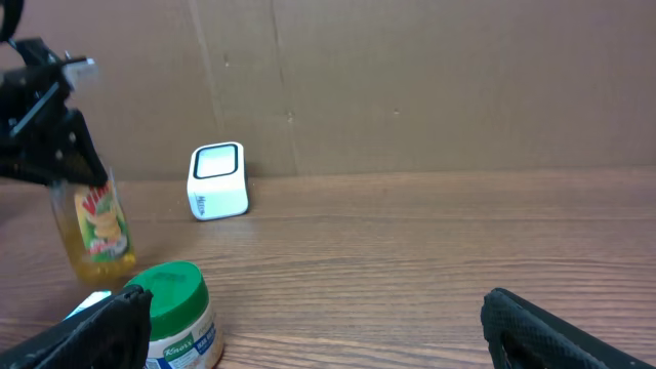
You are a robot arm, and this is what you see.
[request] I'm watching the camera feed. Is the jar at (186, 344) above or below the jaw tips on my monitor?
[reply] below
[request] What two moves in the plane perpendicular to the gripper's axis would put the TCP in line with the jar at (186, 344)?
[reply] left: 0.110 m / down: 0.152 m
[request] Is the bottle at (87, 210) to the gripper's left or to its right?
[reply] left
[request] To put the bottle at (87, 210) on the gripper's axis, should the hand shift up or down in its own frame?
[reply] down
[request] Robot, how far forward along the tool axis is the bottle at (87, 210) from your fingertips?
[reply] 0.211 m
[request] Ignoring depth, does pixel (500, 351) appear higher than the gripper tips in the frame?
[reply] no
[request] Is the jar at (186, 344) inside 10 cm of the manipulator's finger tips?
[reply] no
